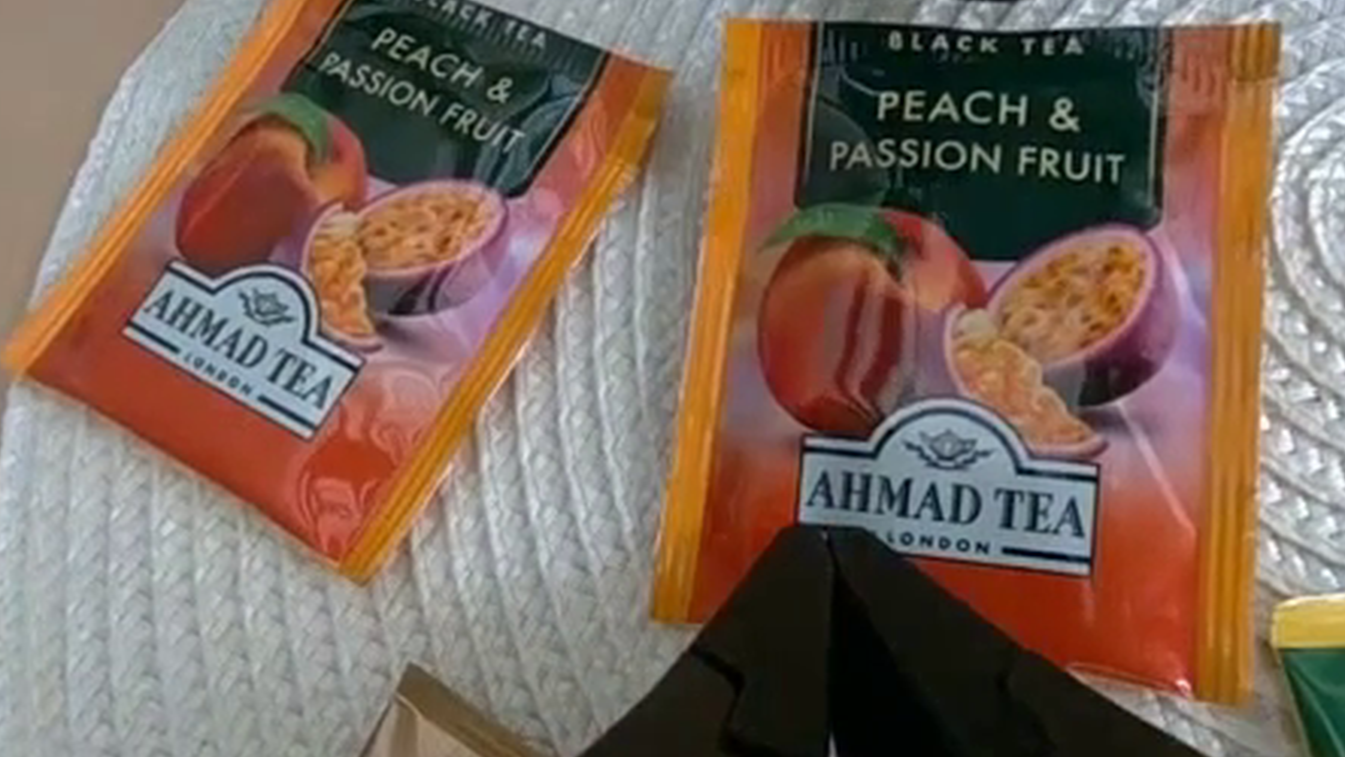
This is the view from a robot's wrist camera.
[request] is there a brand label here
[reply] yes
